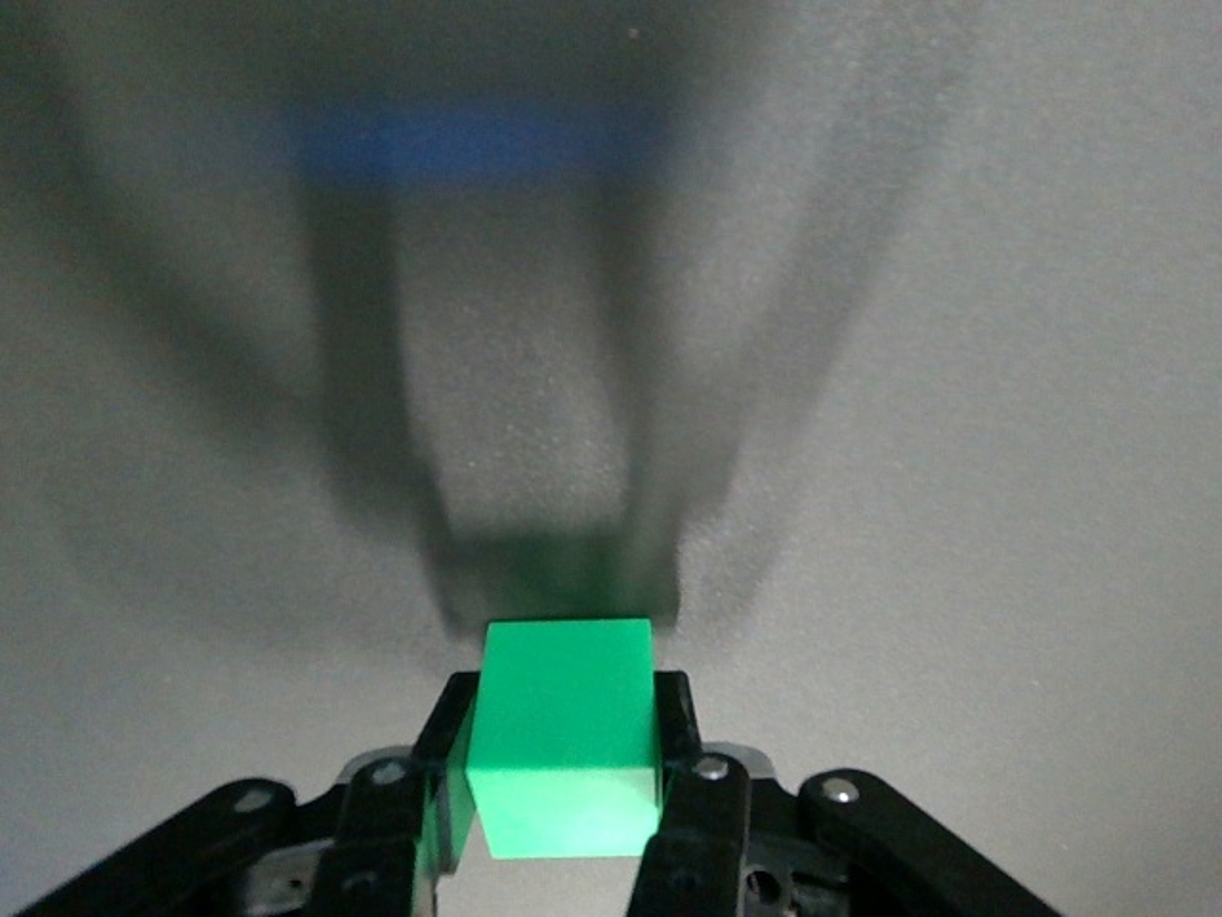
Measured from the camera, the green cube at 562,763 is 13.1 cm away.
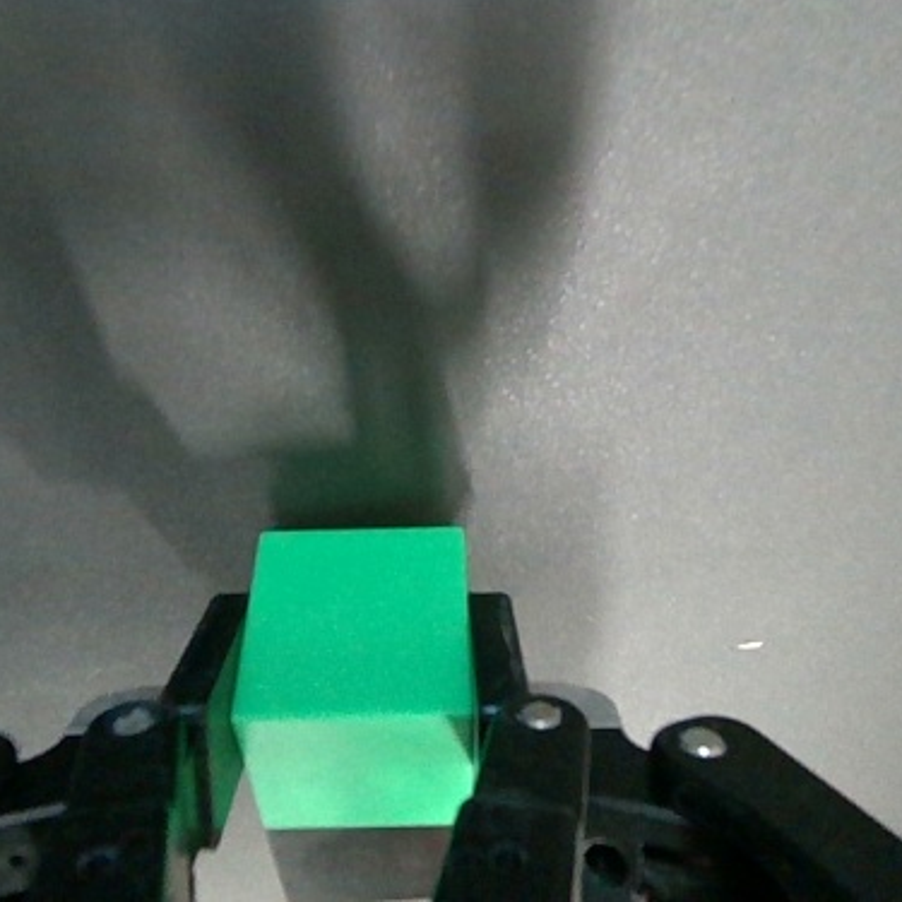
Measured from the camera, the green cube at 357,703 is 12.8 cm away.
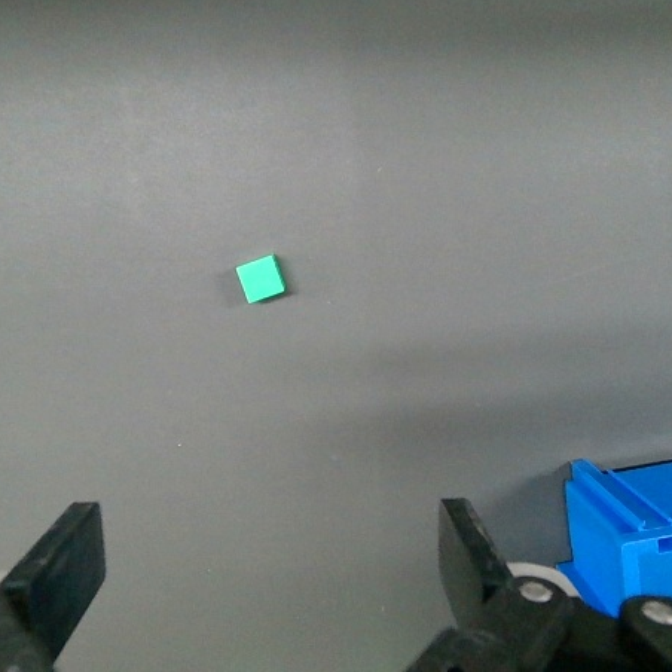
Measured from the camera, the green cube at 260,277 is 53.2 cm away.
